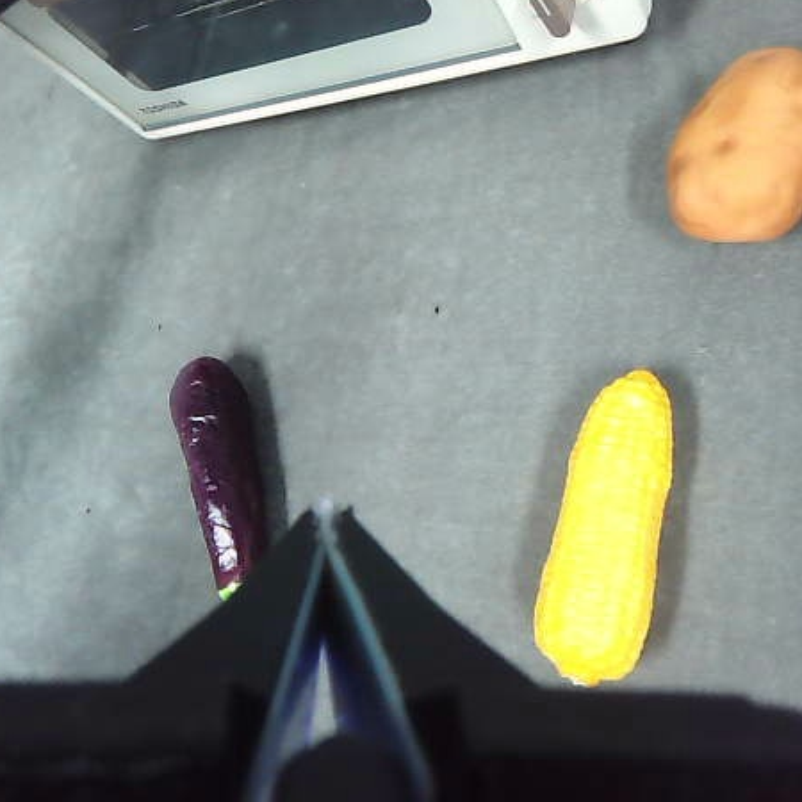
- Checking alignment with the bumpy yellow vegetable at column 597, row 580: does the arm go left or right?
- right
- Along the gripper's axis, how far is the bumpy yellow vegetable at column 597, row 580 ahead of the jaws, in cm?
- around 15.3 cm
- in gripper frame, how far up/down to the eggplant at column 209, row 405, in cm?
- down: 11.5 cm
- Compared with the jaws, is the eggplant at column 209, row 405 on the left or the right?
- left
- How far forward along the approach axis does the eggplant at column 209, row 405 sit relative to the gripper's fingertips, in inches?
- around 12.4 in
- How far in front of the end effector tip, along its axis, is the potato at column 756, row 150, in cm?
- around 22.8 cm
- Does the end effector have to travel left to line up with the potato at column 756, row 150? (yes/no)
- no
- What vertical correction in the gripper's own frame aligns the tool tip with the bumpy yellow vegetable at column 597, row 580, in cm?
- down: 12.1 cm
